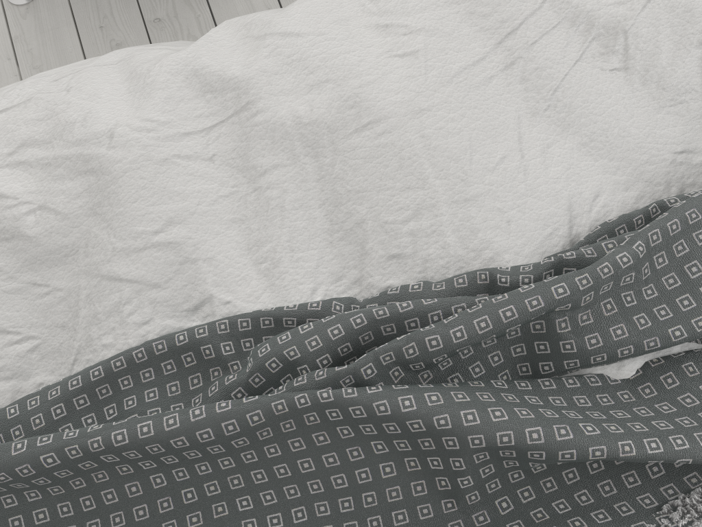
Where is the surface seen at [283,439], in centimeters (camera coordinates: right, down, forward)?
(-6, 15, 53)

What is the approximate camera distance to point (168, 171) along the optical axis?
25.7 inches

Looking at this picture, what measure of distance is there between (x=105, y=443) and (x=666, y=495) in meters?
0.47

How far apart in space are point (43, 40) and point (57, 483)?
1112mm

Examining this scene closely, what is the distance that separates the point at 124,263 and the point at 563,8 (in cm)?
55

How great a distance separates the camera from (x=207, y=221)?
64 centimetres

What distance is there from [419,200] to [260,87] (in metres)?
0.22

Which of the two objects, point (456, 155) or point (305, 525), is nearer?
point (305, 525)

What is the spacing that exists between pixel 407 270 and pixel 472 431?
0.59ft

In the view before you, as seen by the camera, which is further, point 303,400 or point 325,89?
point 325,89

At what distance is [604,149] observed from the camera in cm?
64

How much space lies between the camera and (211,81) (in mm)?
694

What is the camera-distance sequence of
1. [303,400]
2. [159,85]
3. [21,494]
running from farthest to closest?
1. [159,85]
2. [21,494]
3. [303,400]

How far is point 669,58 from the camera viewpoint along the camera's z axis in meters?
0.65

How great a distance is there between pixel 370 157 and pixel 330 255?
0.11m

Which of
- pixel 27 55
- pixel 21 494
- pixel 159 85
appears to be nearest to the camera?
pixel 21 494

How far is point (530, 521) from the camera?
51 centimetres

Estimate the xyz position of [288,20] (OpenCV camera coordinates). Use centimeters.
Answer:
(-7, -28, 71)

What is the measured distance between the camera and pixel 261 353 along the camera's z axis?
22.0 inches

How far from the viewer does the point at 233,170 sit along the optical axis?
67 cm

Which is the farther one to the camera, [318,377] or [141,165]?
[141,165]

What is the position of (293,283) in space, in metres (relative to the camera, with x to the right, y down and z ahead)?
(-0.06, 0.02, 0.62)

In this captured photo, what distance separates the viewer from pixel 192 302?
2.04 feet
